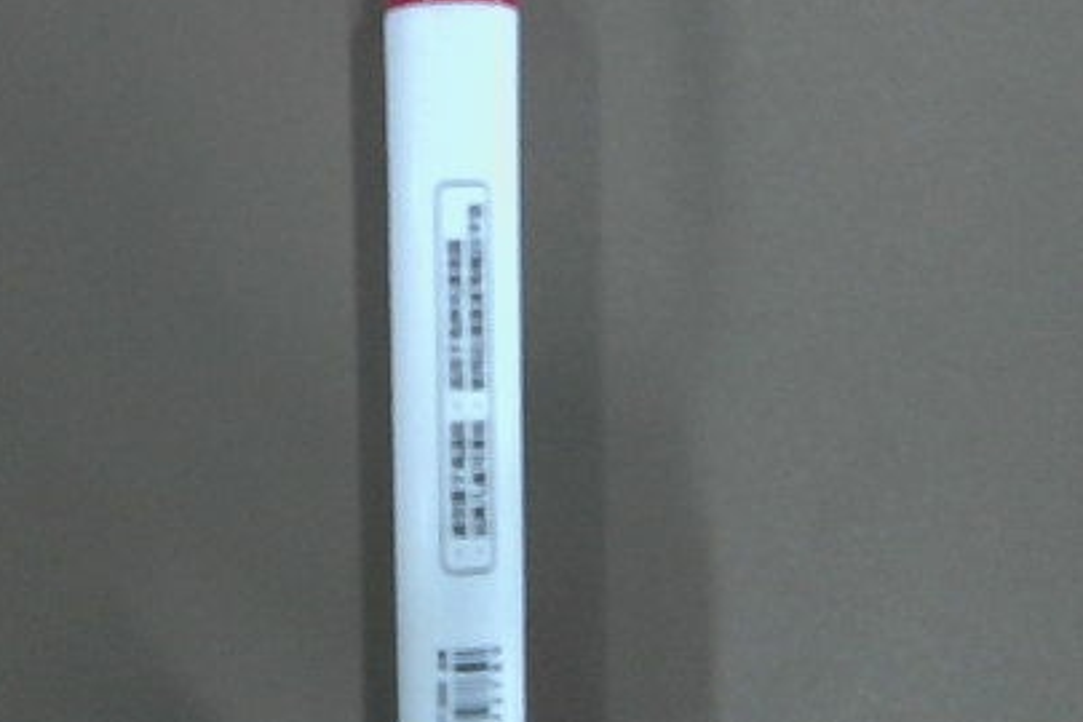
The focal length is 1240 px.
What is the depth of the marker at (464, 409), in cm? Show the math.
True size ≈ 1.4 cm
Endpoints: (395, 411), (521, 409)
Apparent size = √((521 − 395)² + (411 − 409)²) = 126 px
Depth = focal length × true size ÷ apparent size = 1240 × 1.4 ÷ 126 = 13.8 cm
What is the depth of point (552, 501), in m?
0.153
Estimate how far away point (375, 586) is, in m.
0.154
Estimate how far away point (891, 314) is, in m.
0.154
